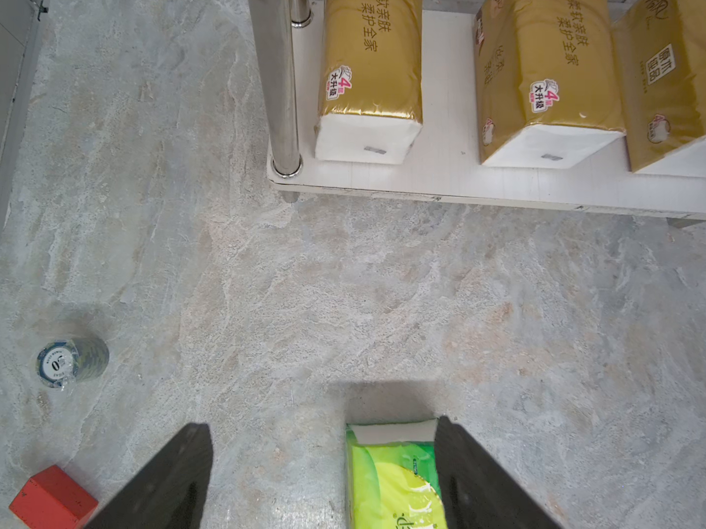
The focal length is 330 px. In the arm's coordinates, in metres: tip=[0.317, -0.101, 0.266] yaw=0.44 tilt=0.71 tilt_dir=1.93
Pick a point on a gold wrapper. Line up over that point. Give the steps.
Gold wrapper: pixel (547, 79)
Spot straight below the gripper: (310, 360)
Error right in the image ≈ 0.180 m
Error up in the image ≈ 0.203 m
Image right, in the arm's axes = (cos(yaw), sin(yaw)) = (cos(0.44), sin(0.44)) = (0.905, 0.426)
Image up, in the arm's axes = (-sin(yaw), cos(yaw)) = (-0.426, 0.905)
Move = error right × image right + error up × image up = 0.180 × (0.905, 0.426) + 0.203 × (-0.426, 0.905) = (0.076, 0.260) m
Goal = tip + move = (0.317, -0.101) + (0.076, 0.260) = (0.393, 0.159) m
Distance to move = √(0.076² + 0.260²) = 0.271 m
Lined up before the move (within 0.02 m)? 0.271 ≥ 0.02, so no
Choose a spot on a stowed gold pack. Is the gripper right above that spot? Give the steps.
Stowed gold pack: pixel (369, 94)
Spot straight below the gripper: (310, 360)
Error right in the image ≈ 0.040 m
Error up in the image ≈ 0.188 m
Image right, in the arm's axes = (cos(yaw), sin(yaw)) = (cos(0.44), sin(0.44)) = (0.905, 0.426)
Image up, in the arm's axes = (-sin(yaw), cos(yaw)) = (-0.426, 0.905)
Move = error right × image right + error up × image up = 0.040 × (0.905, 0.426) + 0.188 × (-0.426, 0.905) = (-0.044, 0.187) m
Goal = tip + move = (0.317, -0.101) + (-0.044, 0.187) = (0.273, 0.086) m
Distance to move = √((-0.044)² + 0.187²) = 0.192 m
Lined up (within 0.02 m)? 0.192 ≥ 0.02, so no
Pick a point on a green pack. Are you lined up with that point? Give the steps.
Green pack: pixel (392, 464)
Spot straight below the gripper: (310, 360)
Error right in the image ≈ 0.065 m
Error up in the image ≈ -0.071 m
Image right, in the arm's axes = (cos(yaw), sin(yaw)) = (cos(0.44), sin(0.44)) = (0.905, 0.426)
Image up, in the arm's axes = (-sin(yaw), cos(yaw)) = (-0.426, 0.905)
Move = error right × image right + error up × image up = 0.065 × (0.905, 0.426) + (-0.071) × (-0.426, 0.905) = (0.089, -0.037) m
Goal = tip + move = (0.317, -0.101) + (0.089, -0.037) = (0.406, -0.138) m
Distance to move = √(0.089² + (-0.037)²) = 0.096 m
Lined up (within 0.02 m)? 0.096 ≥ 0.02, so no
